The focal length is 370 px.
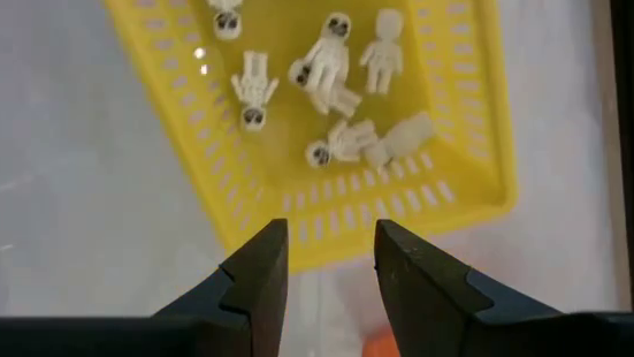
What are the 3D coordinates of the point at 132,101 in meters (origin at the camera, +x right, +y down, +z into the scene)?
(-0.090, -0.037, 0.180)

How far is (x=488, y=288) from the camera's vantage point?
0.07m

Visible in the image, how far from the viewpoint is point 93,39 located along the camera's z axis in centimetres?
16.9

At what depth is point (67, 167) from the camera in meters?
0.19

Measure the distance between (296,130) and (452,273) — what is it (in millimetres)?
121

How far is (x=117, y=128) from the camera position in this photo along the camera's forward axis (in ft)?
0.61

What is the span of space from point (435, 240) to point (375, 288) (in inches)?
1.85

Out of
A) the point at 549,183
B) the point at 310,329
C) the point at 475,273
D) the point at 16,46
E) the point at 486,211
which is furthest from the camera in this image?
the point at 310,329

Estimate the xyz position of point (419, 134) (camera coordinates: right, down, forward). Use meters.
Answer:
(0.048, -0.021, 0.178)

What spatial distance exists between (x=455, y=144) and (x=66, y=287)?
0.768ft

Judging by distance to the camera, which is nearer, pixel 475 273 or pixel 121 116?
pixel 475 273

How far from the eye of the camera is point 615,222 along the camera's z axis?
0.22m

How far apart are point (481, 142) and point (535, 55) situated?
0.07 m

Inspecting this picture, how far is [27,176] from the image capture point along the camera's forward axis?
0.19 meters

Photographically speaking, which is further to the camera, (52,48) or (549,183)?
(549,183)

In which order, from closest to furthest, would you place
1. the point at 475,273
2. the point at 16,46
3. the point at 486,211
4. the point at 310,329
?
the point at 475,273
the point at 486,211
the point at 16,46
the point at 310,329

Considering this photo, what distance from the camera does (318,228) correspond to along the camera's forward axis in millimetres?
164

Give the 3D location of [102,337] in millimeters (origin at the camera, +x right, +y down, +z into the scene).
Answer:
(-19, 14, 33)

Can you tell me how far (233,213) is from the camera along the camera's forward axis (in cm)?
15.1

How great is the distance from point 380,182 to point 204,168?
0.08 metres

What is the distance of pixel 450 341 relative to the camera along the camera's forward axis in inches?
2.67

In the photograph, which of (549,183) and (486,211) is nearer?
(486,211)

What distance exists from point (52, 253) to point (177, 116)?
0.15m
